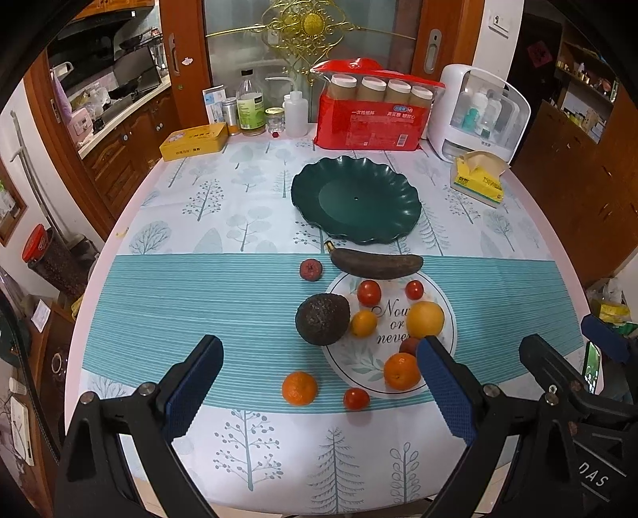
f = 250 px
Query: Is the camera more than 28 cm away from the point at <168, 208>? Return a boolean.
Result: True
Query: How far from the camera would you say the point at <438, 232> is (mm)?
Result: About 415 mm
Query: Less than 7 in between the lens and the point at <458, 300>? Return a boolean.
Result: False
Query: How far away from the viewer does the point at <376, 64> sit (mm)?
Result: About 387 mm
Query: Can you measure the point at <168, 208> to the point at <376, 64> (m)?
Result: About 0.546 m
